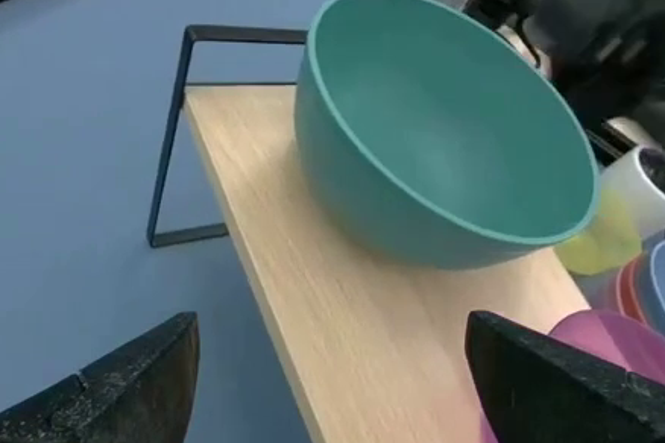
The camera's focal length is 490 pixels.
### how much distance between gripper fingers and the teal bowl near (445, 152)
0.210 m

